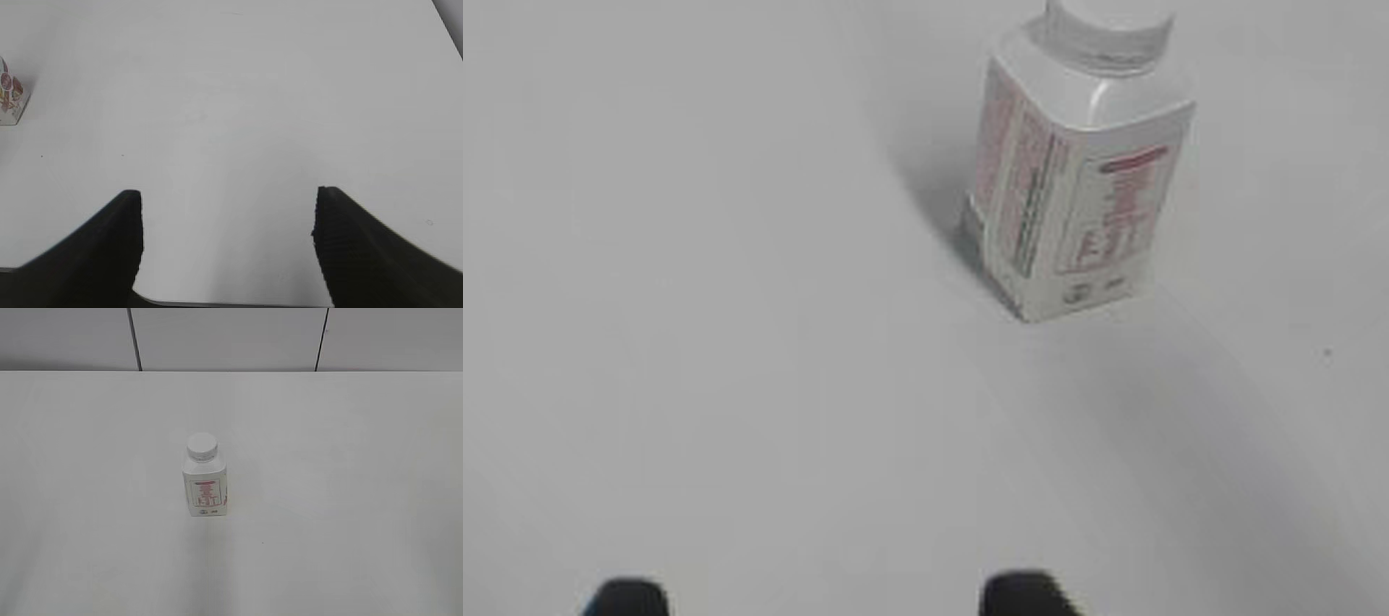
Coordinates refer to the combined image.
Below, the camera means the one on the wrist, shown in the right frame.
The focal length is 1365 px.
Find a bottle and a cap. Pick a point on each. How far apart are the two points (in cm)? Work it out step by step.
Bottle: pixel (1086, 188), depth ≈ 40.9 cm
Cap: pixel (1108, 24), depth ≈ 38.3 cm
Gap in the image plane ≈ 4.4 cm
Depth gap = 40.9 − 38.3 = 2.6 cm
Straight-line distance = √(gap in the image plane² + depth gap²) = √(4.4² + 2.6²) = 5.1 cm
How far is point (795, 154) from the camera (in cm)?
50.3
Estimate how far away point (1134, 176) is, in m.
0.41
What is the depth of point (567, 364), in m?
0.43
